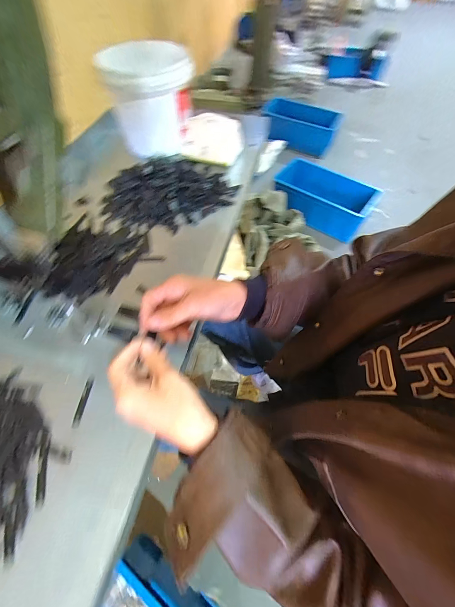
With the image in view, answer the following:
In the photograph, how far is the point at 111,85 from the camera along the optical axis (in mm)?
469

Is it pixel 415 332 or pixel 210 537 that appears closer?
pixel 210 537

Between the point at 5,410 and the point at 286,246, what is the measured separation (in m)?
0.398

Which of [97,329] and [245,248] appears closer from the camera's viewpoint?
[97,329]

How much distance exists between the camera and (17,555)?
23.9 cm

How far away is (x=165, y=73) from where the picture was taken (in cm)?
45.9

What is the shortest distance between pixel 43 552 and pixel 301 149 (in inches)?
97.36

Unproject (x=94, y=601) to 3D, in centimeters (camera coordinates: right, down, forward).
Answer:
(-12.2, 27.2, 22.7)

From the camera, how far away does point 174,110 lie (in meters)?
0.525

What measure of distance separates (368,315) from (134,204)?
1.458ft

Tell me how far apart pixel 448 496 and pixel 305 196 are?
158.8 cm

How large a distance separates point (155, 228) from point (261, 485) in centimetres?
41.7

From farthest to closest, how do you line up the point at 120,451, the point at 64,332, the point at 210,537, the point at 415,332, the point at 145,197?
the point at 145,197, the point at 64,332, the point at 120,451, the point at 415,332, the point at 210,537

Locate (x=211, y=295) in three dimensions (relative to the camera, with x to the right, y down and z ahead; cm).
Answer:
(-1.7, -0.9, 26.6)

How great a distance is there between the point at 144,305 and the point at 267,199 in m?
1.287

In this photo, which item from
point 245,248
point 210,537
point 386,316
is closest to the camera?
point 210,537

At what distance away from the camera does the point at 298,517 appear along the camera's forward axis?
0.201m

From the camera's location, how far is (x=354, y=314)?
0.847 ft

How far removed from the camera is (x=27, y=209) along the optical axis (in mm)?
238

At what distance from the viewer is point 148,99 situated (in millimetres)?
486

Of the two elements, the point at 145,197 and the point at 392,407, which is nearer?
the point at 392,407

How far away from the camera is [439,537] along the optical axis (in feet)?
0.440

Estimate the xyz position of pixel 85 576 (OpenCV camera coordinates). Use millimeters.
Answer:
(-133, 256, 233)
